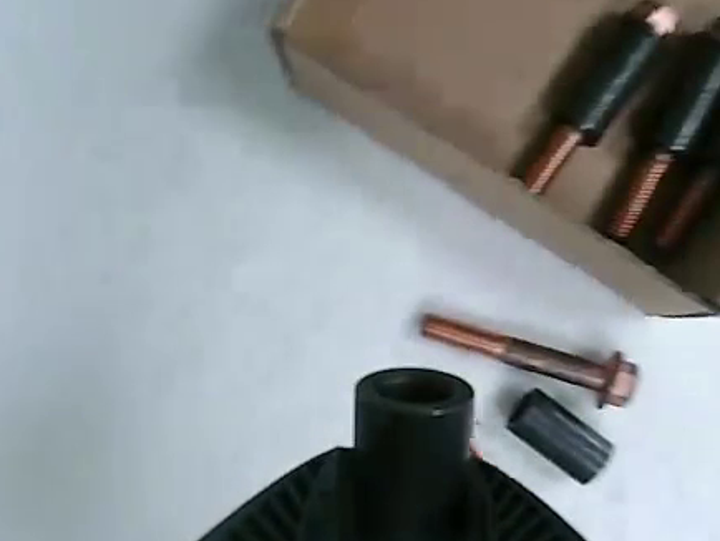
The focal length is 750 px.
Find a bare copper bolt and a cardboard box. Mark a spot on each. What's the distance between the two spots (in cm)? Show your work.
Bare copper bolt: at (525, 352), depth ~ 25.1 cm
Cardboard box: at (433, 42), depth ~ 25.0 cm
Difference across the image ~ 10.8 cm
Depth difference = 25.1 - 25.0 = 0.1 cm
Total distance = sqrt(difference across the image**2 + depth difference**2) = sqrt(10.8**2 + 0.1**2) = 10.8 cm
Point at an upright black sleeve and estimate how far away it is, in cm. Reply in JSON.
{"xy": [412, 530], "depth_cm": 11.9}
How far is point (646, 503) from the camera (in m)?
0.267
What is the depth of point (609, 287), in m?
0.260
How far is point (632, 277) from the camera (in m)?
0.224
